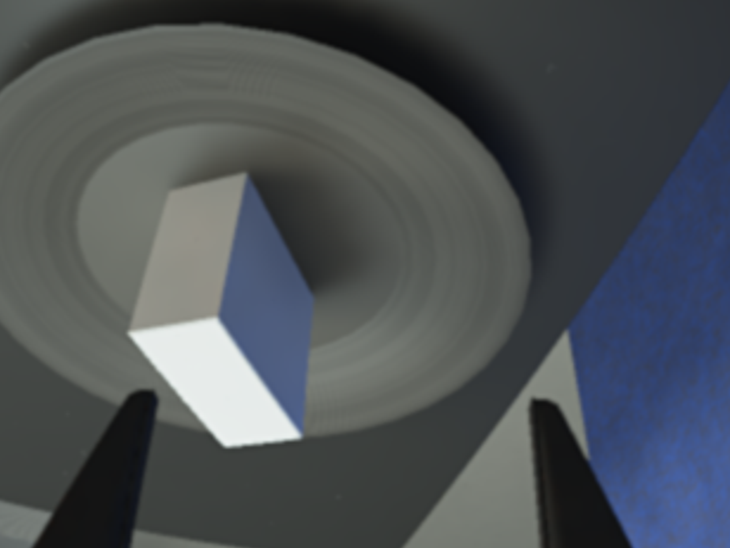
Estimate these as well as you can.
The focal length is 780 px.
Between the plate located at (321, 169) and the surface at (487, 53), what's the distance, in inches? 3.2 inches
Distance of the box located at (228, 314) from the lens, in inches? 10.6 inches
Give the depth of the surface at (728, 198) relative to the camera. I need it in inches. 24.1 inches
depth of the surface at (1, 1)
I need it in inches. 10.1 inches
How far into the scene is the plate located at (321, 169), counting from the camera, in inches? 12.2 inches
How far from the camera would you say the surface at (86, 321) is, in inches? 14.9 inches
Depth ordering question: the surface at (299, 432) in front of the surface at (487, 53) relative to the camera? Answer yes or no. no
